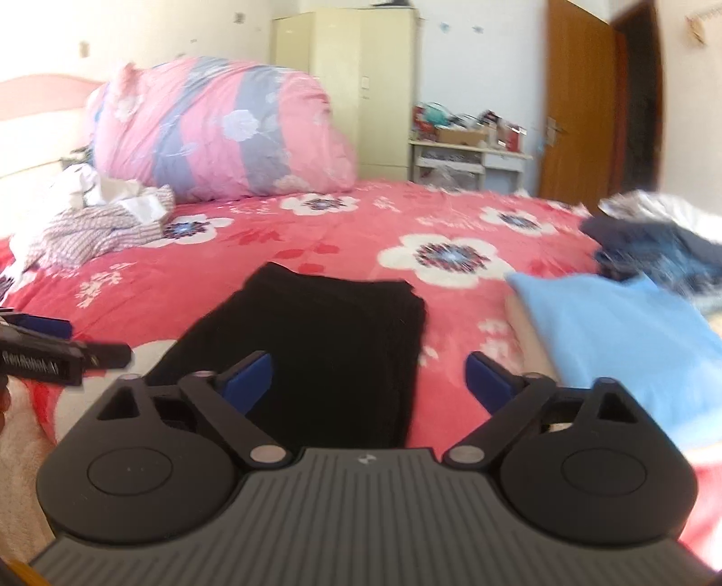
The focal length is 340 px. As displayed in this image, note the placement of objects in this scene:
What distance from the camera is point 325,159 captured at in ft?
3.347

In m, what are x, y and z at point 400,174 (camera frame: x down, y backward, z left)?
(-0.724, -2.294, -0.229)

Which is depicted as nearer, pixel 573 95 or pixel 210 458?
pixel 210 458

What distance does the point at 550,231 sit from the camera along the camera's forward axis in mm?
794

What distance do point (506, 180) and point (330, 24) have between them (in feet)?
5.675

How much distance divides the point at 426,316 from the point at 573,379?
0.630 feet

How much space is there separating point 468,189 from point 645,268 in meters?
1.795

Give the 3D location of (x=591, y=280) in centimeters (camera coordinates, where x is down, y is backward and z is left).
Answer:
(0.3, -34.5, -27.2)

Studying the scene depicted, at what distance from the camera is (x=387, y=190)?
3.861 feet

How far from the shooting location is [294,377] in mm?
256

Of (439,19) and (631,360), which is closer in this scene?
(631,360)

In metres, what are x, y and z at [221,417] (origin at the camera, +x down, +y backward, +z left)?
(0.032, -0.067, 0.033)

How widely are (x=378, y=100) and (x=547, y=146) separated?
4.075ft

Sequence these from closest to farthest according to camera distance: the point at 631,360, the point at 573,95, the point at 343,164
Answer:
the point at 631,360, the point at 343,164, the point at 573,95

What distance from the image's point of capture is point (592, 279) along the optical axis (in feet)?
1.147

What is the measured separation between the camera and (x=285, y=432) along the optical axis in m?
0.207

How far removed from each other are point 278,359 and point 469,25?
9.732 feet

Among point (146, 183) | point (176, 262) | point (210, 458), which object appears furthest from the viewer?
point (146, 183)

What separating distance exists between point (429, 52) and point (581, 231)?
2490mm

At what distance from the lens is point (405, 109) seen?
2.127 m

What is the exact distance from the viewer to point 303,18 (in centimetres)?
195.9

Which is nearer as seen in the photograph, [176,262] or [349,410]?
[349,410]

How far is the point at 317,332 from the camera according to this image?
31.1 centimetres
